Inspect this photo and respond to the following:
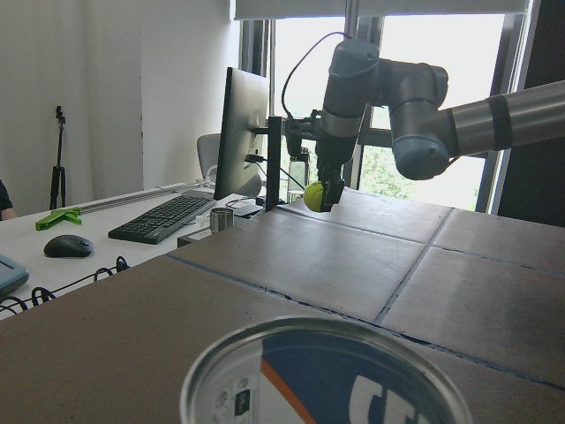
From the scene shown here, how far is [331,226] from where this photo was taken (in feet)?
3.24

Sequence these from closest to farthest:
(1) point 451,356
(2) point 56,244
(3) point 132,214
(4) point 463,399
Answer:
1. (4) point 463,399
2. (1) point 451,356
3. (2) point 56,244
4. (3) point 132,214

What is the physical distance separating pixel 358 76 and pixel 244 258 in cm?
37.4

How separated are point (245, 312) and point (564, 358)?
421 millimetres

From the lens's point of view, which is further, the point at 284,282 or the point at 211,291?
the point at 284,282

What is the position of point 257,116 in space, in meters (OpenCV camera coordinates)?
(-0.077, -0.297, 1.240)

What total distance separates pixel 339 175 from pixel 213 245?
0.931ft

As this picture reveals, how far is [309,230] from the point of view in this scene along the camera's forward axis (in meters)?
0.95

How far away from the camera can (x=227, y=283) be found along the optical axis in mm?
663

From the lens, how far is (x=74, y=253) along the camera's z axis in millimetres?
953

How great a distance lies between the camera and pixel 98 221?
1211mm

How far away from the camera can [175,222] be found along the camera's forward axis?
1.20 metres

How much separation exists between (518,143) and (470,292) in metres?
0.25

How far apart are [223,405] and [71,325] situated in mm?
242

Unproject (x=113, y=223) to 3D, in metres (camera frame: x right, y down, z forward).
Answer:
(-0.493, 0.028, 1.196)

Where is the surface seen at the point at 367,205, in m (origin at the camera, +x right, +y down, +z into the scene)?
(0.250, -0.027, 1.212)

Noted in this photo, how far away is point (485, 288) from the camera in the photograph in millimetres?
712

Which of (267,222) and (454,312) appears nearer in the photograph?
(454,312)

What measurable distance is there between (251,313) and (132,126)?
77.61 inches

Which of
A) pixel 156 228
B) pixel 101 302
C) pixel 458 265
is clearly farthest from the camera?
pixel 156 228

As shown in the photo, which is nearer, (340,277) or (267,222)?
(340,277)

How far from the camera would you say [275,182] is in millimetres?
1241

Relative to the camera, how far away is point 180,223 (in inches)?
47.26
